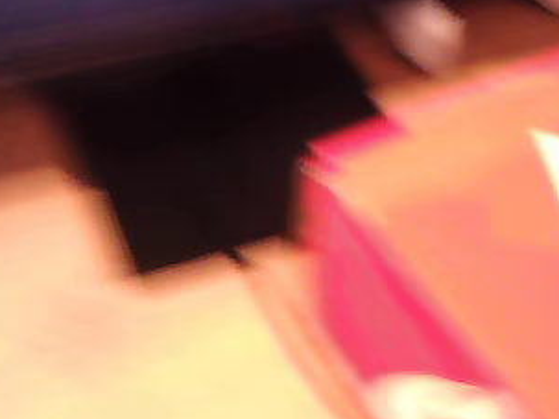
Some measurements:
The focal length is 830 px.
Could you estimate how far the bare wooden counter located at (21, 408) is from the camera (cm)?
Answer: 43.8 cm
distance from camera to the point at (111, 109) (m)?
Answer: 0.573 m
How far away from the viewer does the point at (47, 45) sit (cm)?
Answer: 36.1 cm
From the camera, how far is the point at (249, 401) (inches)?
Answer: 16.8 in
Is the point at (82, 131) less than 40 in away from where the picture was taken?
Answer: yes
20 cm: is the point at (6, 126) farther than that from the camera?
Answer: yes
